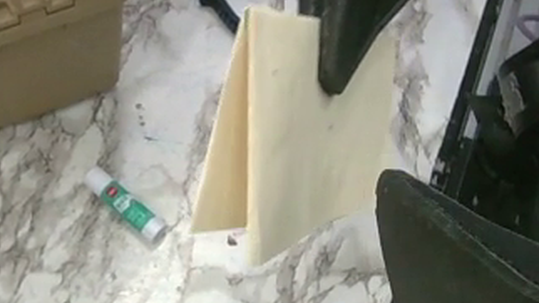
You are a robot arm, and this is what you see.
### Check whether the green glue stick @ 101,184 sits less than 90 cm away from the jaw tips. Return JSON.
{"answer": true}

